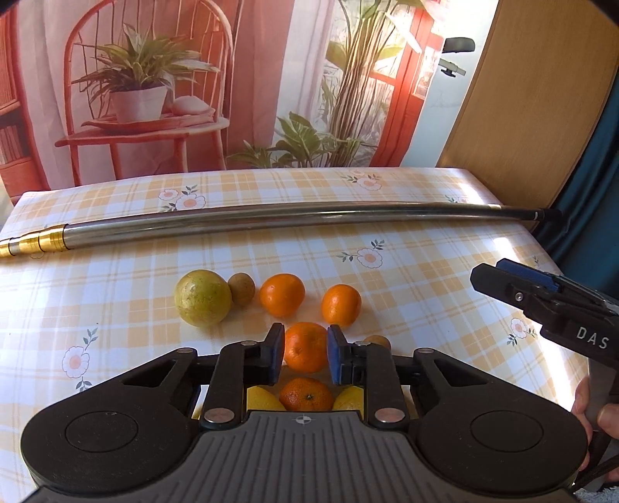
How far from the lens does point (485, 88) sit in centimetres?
45.9

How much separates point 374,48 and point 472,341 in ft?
2.083

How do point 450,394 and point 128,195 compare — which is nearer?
point 450,394

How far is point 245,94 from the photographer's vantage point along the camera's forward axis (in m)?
0.574

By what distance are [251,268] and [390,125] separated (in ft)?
2.026

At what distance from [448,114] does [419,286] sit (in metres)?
1.091

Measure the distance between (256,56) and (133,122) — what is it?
1.055 ft

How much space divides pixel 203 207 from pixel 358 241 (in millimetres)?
192

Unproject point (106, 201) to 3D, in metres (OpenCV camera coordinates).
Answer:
(-0.267, -0.081, 0.318)

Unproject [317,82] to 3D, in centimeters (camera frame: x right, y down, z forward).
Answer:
(3.2, -41.5, 58.1)

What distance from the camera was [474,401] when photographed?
5.7 centimetres

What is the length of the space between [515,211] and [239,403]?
1.896 feet

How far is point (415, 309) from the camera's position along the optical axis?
28.2cm

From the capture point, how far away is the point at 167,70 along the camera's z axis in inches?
18.52

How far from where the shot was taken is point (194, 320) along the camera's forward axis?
0.210 m

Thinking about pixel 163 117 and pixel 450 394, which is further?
pixel 163 117

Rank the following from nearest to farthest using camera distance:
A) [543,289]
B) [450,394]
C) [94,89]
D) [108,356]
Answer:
[450,394], [543,289], [108,356], [94,89]

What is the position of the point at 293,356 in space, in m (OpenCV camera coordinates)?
(-0.007, 0.066, 0.192)

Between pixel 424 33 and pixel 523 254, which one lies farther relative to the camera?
pixel 424 33

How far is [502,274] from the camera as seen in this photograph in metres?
0.152

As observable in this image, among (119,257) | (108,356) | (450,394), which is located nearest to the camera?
(450,394)

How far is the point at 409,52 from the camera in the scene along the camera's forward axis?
53.5 centimetres

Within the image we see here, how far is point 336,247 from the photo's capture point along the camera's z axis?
0.324m
